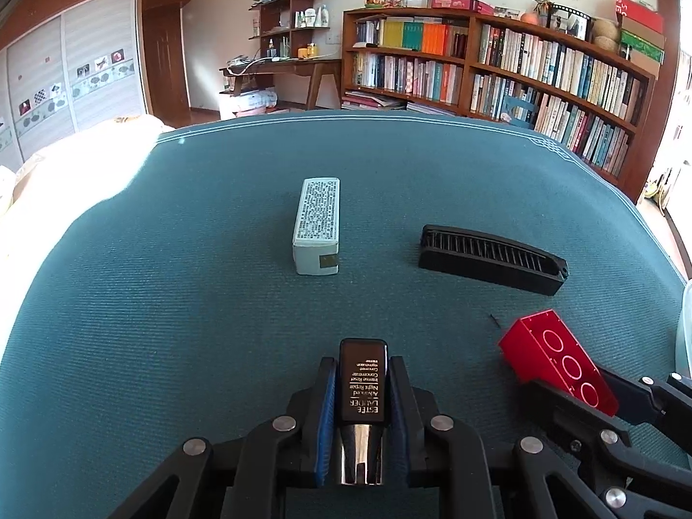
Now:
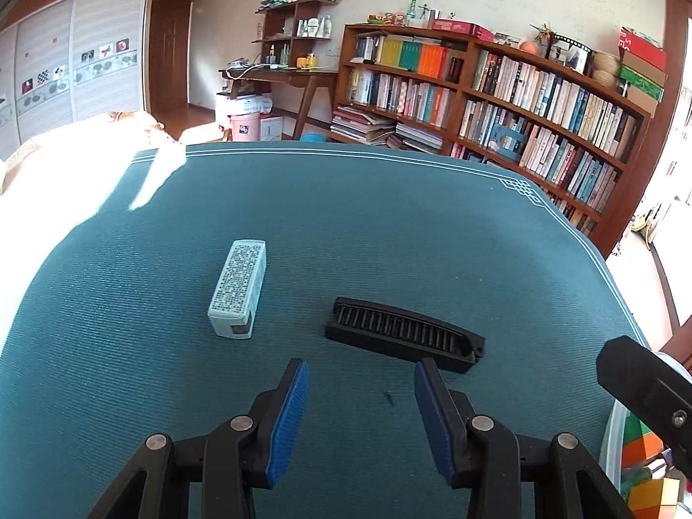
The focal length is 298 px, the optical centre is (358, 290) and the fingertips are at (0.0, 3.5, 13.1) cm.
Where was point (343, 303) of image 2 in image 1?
[432, 229]
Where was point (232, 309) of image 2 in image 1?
[321, 236]
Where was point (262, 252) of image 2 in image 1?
[338, 188]
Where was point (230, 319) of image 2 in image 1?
[320, 247]
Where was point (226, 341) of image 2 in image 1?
[310, 278]
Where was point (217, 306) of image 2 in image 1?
[303, 235]
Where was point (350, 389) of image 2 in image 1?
[456, 312]
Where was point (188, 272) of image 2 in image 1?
[249, 219]
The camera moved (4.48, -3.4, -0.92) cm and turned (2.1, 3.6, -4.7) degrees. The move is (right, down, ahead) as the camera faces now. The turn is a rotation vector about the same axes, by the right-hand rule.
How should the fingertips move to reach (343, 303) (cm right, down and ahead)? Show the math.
Match in image 1: (432, 229)
Lens distortion: small
With the camera's turn undone = (432, 229) rotated by (-2.1, -3.6, 4.7) degrees = (416, 246)
Parallax in x = 416 − 343 = 73 px
Pixels from centre = 416 − 358 = 58 px
Depth = (focal length × move right − pixels from centre × move ahead) / parallax = (298 × 4.48 − 58 × (-0.92)) / 73 = (1335.04 − (-53.36)) / 73 = 1388.4 / 73 = 19.0 cm
Right of the camera = (x − centre x) × depth / focal length = (343 − 358) × 19.0 / 298 = -1.0 cm
Down from the camera = (y − centre y) × depth / focal length = (303 − 290) × 19.0 / 298 = 0.8 cm
From the fingertips = (right, down, depth) − fingertips = (-1.0, 0.8, 19.0) − (0.0, 3.5, 13.1) = (-1.0, -2.7, 5.9) cm
Between the fingers? no
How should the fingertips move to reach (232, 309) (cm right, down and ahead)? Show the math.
Match in image 1: (321, 236)
Lens distortion: too large to triangulate
Estimated depth ≈ 15.5 cm
Right of the camera ≈ -7.0 cm
Down from the camera ≈ 1.1 cm
From the fingertips = (right, down, depth) − fingertips = (-7.0, 1.1, 15.5) − (0.0, 3.5, 13.1) = (-7.0, -2.4, 2.4) cm
Between the fingers? no
